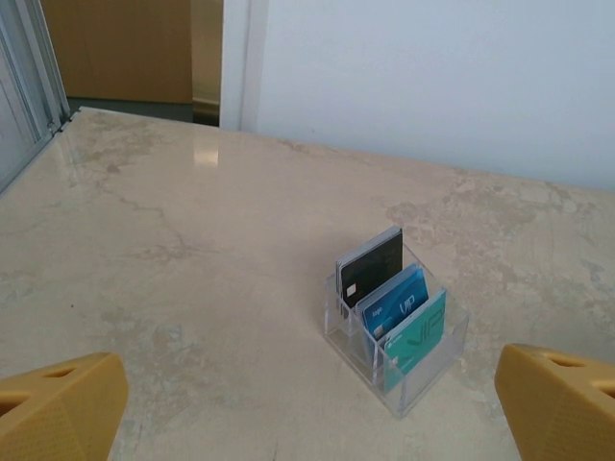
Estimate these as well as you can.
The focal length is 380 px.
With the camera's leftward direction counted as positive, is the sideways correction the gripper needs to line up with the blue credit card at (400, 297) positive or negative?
negative

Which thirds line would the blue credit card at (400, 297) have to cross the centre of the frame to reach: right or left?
left

